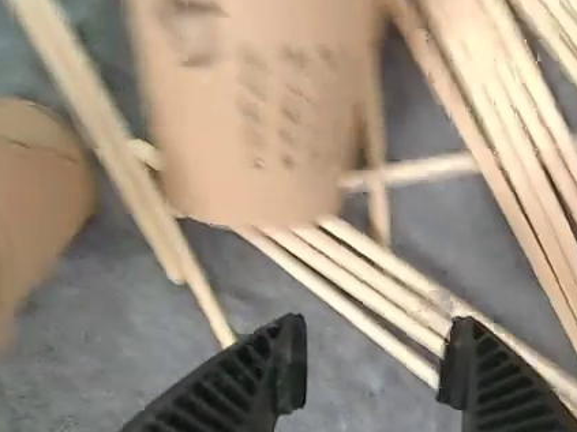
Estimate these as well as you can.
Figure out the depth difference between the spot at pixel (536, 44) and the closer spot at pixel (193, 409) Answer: around 100 mm
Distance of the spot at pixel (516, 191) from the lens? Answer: around 208 mm
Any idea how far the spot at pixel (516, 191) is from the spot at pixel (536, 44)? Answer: around 50 mm
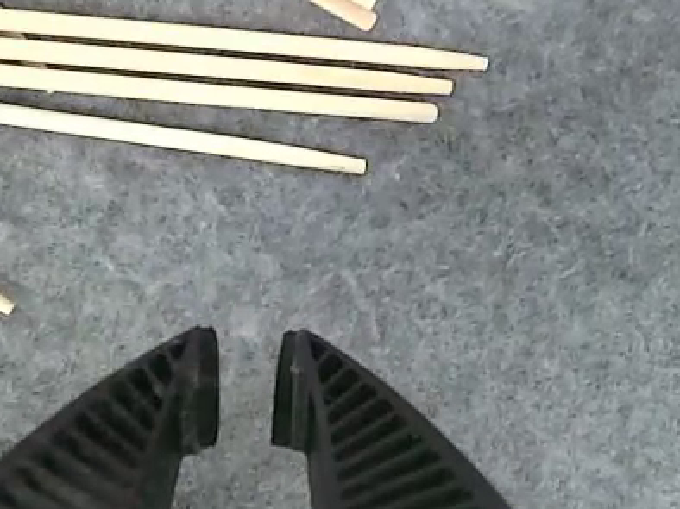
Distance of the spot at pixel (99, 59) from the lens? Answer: around 207 mm
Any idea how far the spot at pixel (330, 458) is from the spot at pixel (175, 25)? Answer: around 147 mm
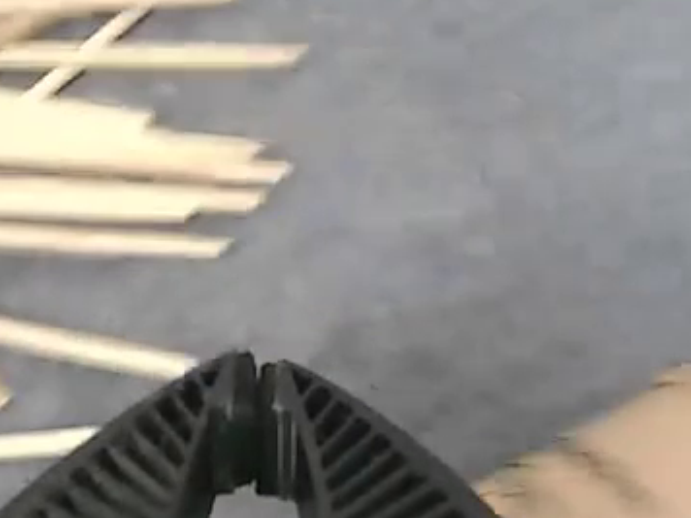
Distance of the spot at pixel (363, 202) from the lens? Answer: around 267 mm
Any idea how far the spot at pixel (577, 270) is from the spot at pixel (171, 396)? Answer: around 178 mm
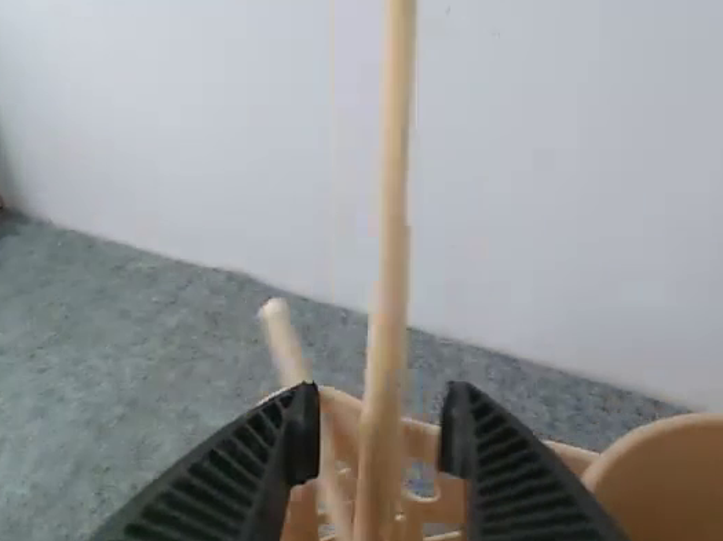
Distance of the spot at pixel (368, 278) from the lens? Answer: around 404 mm
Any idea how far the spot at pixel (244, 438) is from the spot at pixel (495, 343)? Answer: around 300 mm
